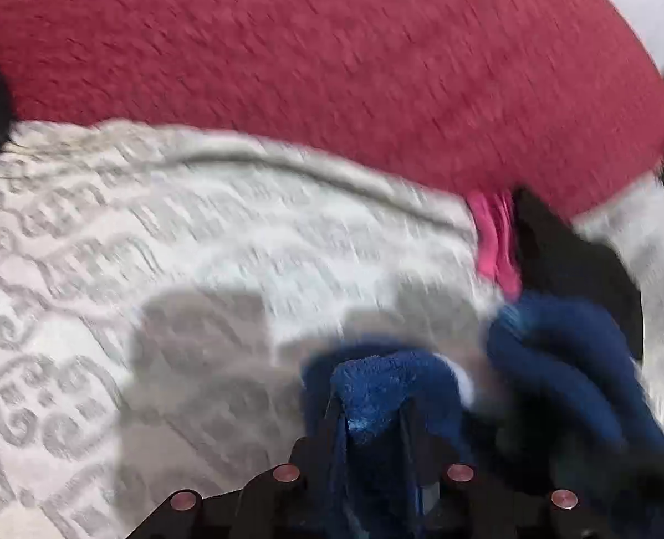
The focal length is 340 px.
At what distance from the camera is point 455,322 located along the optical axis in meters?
0.289

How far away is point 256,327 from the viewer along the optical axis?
21.5cm

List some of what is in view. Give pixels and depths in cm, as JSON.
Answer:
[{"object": "red blanket", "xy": [315, 54], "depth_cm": 31.0}, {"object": "grey-patterned white bedspread", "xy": [95, 273], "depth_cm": 19.9}, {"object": "blue fleece pants", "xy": [554, 374], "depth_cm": 9.4}]

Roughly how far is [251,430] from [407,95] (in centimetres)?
36.6

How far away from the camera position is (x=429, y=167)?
1.364 ft

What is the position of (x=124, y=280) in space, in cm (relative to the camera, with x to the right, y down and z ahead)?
(-14.4, 0.3, 20.5)

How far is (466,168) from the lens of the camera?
422 millimetres

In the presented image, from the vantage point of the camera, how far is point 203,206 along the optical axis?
0.277m

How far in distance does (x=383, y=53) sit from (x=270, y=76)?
123 mm

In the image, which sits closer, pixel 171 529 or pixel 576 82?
pixel 171 529

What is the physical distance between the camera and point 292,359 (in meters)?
0.207

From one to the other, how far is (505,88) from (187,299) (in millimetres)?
423

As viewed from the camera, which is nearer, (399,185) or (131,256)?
(131,256)

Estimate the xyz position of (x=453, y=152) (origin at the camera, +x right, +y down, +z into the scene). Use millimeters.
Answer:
(151, -157, 405)

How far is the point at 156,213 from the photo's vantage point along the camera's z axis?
0.255m

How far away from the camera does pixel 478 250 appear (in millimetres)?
395

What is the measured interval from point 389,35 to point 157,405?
1.277ft

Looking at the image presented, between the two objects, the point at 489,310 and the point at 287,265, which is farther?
the point at 489,310
